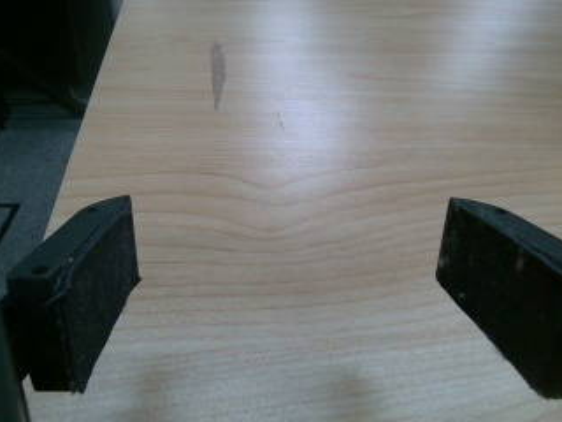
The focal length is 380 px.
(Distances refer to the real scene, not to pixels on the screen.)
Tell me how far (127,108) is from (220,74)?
72 millimetres

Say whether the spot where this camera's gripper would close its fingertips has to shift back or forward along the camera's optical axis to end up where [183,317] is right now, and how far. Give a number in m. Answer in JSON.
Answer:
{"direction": "forward", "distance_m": 0.029}

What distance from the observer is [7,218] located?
1037 millimetres

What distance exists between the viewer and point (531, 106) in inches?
10.85

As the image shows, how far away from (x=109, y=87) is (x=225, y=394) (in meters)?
0.208

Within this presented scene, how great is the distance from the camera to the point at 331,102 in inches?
10.06

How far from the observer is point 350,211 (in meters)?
0.190

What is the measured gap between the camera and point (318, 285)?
0.160 meters

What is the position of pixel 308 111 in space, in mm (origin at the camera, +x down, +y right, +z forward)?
(-63, 17, 246)

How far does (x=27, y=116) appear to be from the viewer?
135.7cm

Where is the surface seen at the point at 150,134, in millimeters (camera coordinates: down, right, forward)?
(-44, -76, 214)

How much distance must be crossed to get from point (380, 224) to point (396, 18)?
0.266 metres

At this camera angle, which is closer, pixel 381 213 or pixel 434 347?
pixel 434 347

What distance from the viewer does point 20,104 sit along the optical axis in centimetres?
127.4

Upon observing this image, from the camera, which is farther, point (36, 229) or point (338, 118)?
point (36, 229)

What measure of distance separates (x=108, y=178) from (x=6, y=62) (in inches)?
49.09

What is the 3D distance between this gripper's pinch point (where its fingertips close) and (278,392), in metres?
0.056

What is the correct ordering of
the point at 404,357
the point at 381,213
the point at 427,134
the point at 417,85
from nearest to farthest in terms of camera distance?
the point at 404,357 → the point at 381,213 → the point at 427,134 → the point at 417,85

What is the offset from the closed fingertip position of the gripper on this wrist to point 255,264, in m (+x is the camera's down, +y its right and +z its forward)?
(0.015, -0.011, 0.049)

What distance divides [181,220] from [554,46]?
14.27 inches

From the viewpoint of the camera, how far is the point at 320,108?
250mm

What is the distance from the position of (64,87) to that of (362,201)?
4.496 feet

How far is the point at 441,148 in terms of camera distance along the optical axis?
0.233 meters

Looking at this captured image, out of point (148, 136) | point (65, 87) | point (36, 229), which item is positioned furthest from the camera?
point (65, 87)

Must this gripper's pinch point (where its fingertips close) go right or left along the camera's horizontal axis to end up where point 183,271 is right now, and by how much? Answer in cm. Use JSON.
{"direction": "left", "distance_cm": 4.1}

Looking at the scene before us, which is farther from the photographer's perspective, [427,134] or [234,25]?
[234,25]

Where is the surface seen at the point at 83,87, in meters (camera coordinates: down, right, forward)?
(-0.428, -0.681, 1.258)
